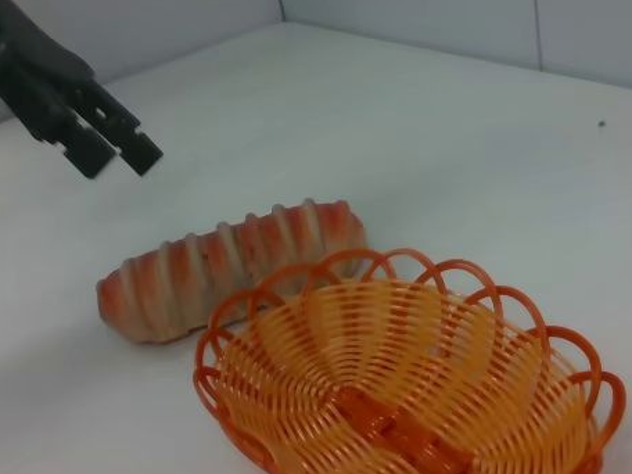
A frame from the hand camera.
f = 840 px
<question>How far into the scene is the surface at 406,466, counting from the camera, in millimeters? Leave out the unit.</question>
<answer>317</answer>
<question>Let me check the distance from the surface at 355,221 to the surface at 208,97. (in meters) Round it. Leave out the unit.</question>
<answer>0.39</answer>
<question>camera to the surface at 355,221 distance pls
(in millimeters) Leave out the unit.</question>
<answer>450</answer>
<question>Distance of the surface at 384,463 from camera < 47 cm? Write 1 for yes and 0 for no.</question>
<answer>1</answer>
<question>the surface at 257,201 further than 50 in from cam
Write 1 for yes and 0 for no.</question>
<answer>0</answer>
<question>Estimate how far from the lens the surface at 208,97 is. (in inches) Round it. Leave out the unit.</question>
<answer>32</answer>
